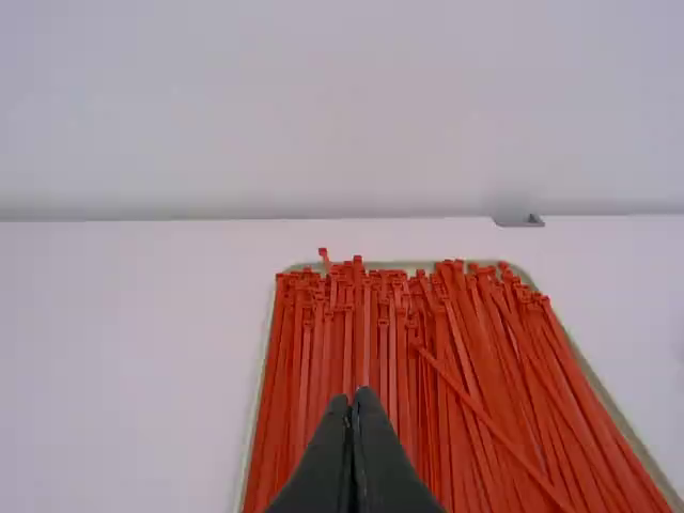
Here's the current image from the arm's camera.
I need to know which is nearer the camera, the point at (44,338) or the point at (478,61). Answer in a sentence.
Between the point at (44,338) and the point at (478,61), the lens is nearest to the point at (44,338).
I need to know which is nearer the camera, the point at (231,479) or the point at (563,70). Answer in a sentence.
Between the point at (231,479) and the point at (563,70), the lens is nearest to the point at (231,479).
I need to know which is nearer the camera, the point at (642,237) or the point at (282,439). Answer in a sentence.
Between the point at (642,237) and the point at (282,439), the lens is nearest to the point at (282,439).
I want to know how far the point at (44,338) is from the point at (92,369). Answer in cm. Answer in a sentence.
The distance from the point at (44,338) to the point at (92,369) is 6.9 centimeters.
